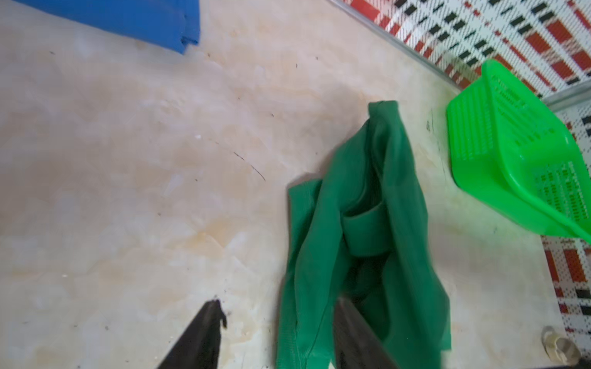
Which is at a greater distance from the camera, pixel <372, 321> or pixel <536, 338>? Pixel <536, 338>.
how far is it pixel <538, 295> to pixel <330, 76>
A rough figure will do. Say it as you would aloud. Five hundred eighty-six millimetres.
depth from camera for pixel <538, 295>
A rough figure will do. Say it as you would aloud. Five hundred seventy-one millimetres.
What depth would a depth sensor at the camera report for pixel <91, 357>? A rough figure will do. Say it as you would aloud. One hundred eighty-seven millimetres.
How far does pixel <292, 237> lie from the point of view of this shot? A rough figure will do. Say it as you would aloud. Two hundred ninety-nine millimetres.
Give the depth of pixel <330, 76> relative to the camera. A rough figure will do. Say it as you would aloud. Four hundred seven millimetres.
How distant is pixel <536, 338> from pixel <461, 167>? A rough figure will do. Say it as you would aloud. Three hundred twenty-three millimetres.
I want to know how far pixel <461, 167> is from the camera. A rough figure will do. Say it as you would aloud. Four hundred ninety-four millimetres.
